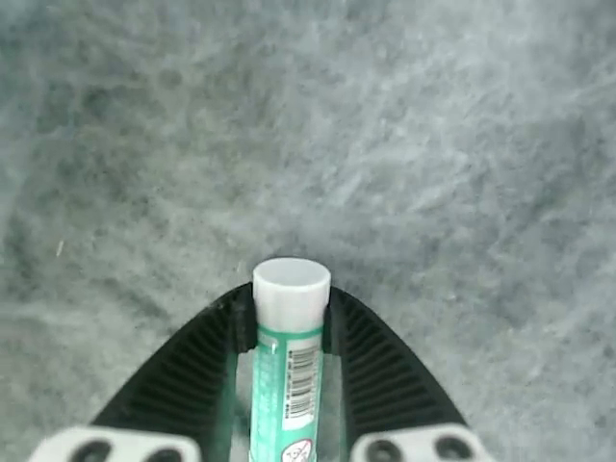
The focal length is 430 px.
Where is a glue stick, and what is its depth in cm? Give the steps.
Location: (290, 286)
Opposite edges: (254, 359), (322, 360)
Size in the image = sqrt((322 - 254)**2 + (360 - 359)**2) = 68 px
True size ~ 1.8 cm
Distance = focal length * true size / size in the image = 430 * 1.8 / 68 = 11.4 cm
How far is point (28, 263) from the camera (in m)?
0.119
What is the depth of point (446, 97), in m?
0.103
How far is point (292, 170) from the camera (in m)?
0.110
